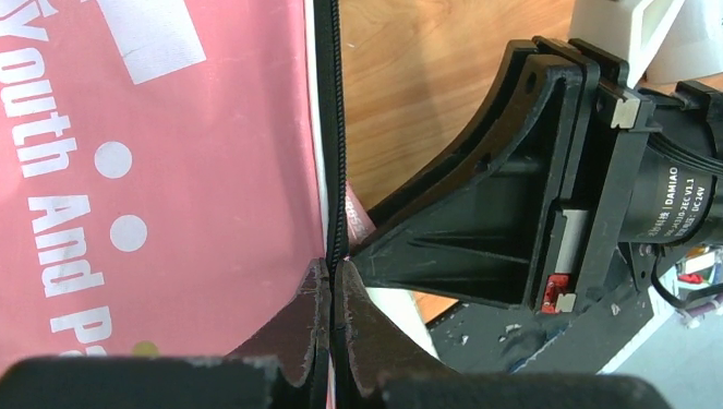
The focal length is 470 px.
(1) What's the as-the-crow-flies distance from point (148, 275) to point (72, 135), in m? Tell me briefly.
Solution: The straight-line distance between point (148, 275) and point (72, 135) is 0.059 m.
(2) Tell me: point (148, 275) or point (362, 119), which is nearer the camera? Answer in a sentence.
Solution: Point (148, 275) and point (362, 119) differ in depth, and the closer of them is point (148, 275).
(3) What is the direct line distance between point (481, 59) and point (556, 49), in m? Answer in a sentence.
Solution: The real-world distance between point (481, 59) and point (556, 49) is approximately 0.118 m.
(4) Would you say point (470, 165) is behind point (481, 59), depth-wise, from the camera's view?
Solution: nope
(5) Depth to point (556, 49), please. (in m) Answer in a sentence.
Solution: The distance from the camera to point (556, 49) comes out to 0.176 m.
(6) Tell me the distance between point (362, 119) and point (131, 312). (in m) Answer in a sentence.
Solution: The direct distance between point (362, 119) and point (131, 312) works out to 0.143 m.
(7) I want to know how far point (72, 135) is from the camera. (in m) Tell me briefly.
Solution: Point (72, 135) sits 0.167 m from the camera.
